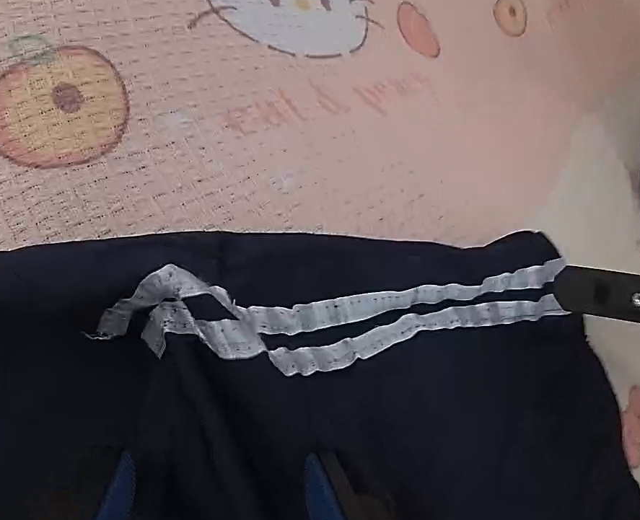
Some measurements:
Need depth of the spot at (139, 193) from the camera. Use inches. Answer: 6.1 inches.
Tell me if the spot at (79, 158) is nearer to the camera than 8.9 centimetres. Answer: No.
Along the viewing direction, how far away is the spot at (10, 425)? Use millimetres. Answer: 97 millimetres.
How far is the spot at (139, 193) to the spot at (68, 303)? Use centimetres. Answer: 5.6 centimetres.
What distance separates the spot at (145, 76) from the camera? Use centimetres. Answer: 17.8 centimetres.
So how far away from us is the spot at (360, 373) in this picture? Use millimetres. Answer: 148 millimetres.
